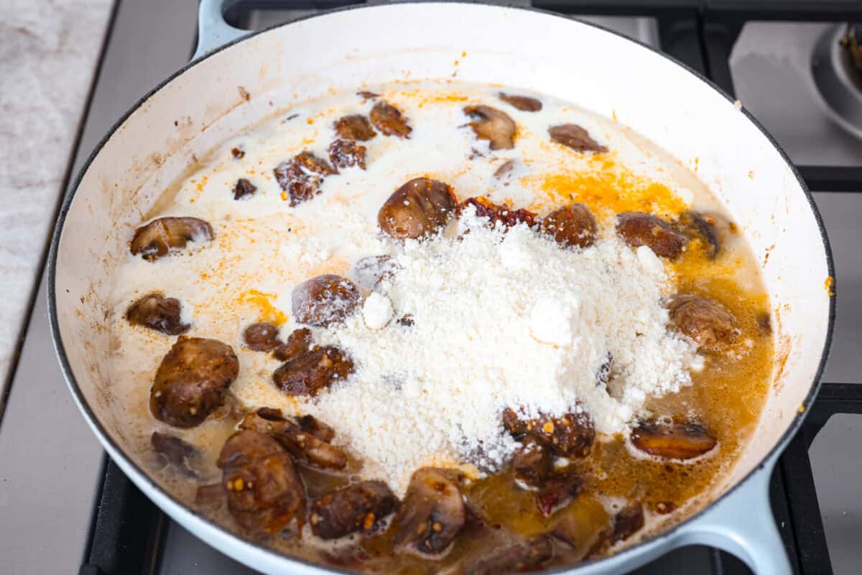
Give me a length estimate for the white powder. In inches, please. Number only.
5.2

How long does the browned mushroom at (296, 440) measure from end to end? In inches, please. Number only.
1.5

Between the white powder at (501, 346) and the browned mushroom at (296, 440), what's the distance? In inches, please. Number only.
3.1

